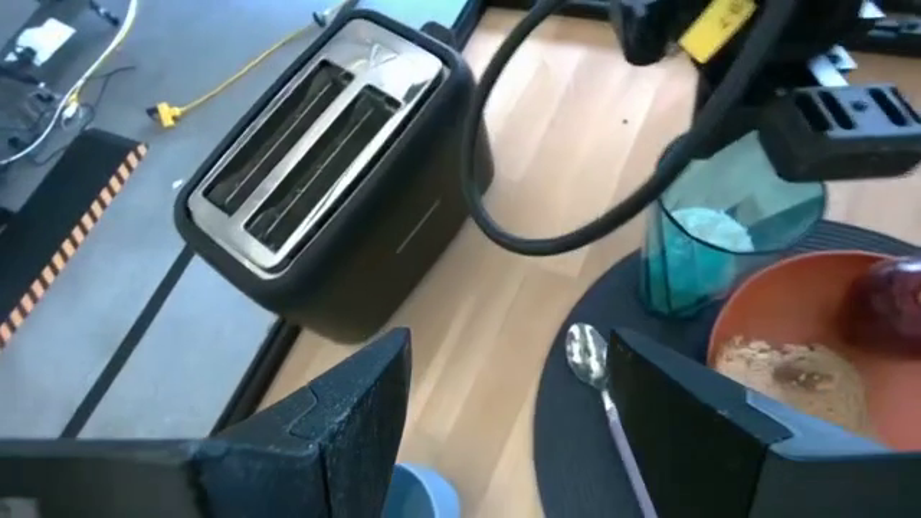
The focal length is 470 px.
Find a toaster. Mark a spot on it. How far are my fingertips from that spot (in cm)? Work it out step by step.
Where the fingertips would meet: at (508, 345), depth ≈ 11.0 cm
Toaster: at (321, 209), depth ≈ 31.5 cm
Ahead = object depth − fingertip depth = 31.5 − 11.0 = 20.5 cm
Right of the fingertips ≈ -10.7 cm
Down from the fingertips ≈ -5.6 cm
Distance = √(ahead² + right² + down²) = √(20.5² + (-10.7)² + (-5.6)²) = 23.8 cm
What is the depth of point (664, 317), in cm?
39.2
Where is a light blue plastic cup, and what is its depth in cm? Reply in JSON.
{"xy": [420, 494], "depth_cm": 32.5}
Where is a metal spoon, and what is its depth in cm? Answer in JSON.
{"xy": [586, 344], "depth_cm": 39.8}
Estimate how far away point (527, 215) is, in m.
0.467
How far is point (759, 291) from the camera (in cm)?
36.3
